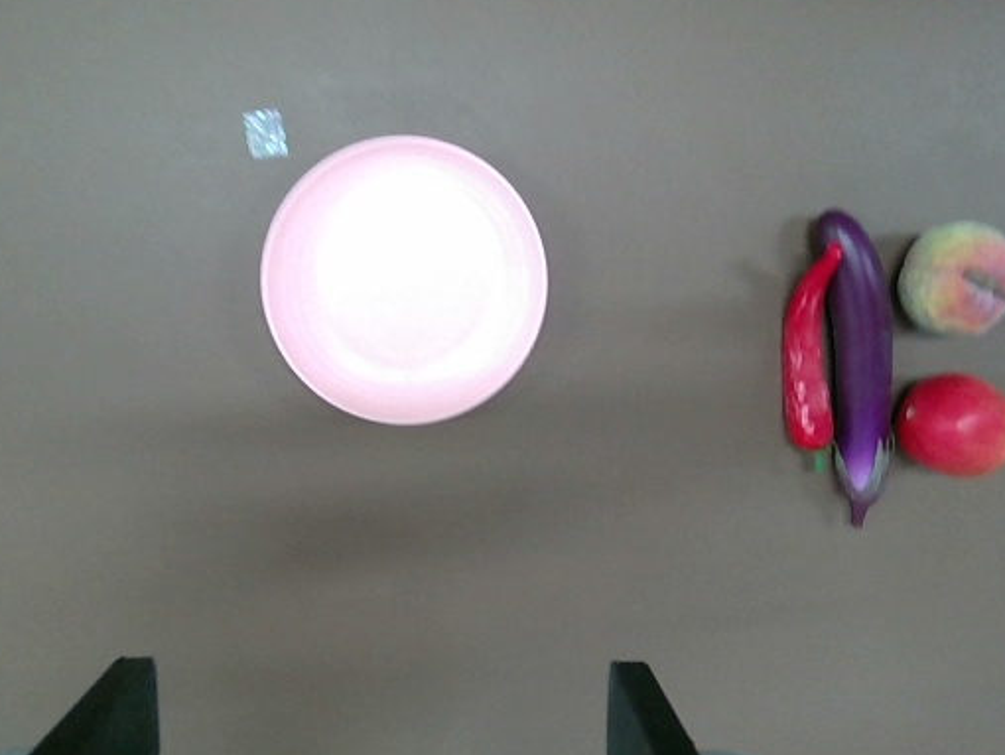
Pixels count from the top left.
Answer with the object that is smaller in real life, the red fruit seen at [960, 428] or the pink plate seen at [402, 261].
red fruit
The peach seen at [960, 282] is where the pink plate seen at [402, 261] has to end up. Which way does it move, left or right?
right
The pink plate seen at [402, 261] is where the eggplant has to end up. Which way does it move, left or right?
left
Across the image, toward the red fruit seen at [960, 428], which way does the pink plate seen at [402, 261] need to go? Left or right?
right
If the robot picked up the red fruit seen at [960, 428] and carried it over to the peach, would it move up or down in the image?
up
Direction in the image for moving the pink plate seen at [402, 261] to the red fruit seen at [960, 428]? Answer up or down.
down
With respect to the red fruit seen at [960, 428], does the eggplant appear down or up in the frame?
up
